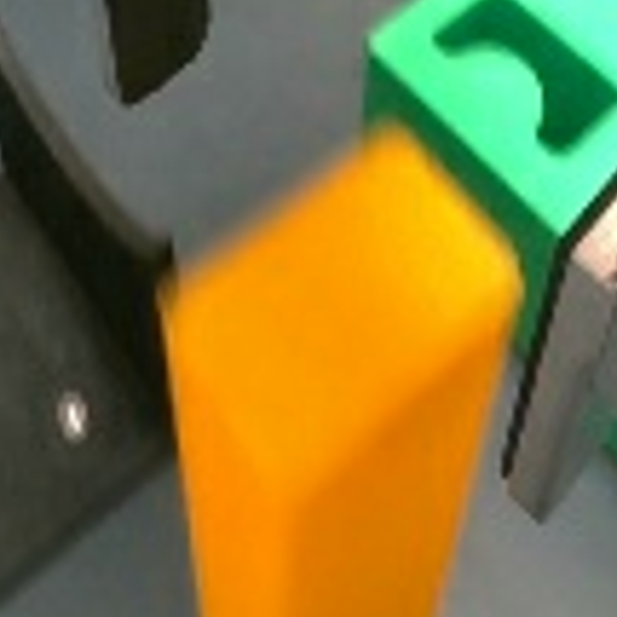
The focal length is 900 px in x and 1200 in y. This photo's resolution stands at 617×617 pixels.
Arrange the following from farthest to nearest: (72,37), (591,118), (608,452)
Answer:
1. (72,37)
2. (591,118)
3. (608,452)

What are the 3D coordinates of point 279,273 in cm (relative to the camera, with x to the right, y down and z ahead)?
(-0.5, -0.4, 14.0)

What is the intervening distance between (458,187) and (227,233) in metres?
0.088

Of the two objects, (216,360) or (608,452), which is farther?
(608,452)

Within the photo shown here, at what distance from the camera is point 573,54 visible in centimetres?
32.8

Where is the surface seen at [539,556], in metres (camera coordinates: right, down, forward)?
(0.074, 0.060, 0.286)

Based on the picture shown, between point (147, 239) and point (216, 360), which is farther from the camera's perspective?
point (147, 239)

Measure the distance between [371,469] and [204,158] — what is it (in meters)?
0.242

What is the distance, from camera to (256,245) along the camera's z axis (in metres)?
0.143

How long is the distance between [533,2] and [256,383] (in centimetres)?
24.3

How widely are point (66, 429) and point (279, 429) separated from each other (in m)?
0.179

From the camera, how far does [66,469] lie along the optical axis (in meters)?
0.288

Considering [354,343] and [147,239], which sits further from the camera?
[147,239]

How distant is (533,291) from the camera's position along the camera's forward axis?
30.9cm

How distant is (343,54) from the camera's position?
398 mm

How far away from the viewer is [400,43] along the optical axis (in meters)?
0.324

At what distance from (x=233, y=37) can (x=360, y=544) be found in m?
0.280

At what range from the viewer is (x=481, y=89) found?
0.315 metres

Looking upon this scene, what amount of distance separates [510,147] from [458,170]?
2.0 centimetres

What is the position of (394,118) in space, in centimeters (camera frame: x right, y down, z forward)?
(3.1, -5.1, 33.1)

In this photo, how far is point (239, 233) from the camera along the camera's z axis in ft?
1.139

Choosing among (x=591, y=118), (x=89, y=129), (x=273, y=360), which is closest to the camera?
(x=273, y=360)

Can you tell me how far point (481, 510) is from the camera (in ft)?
0.963
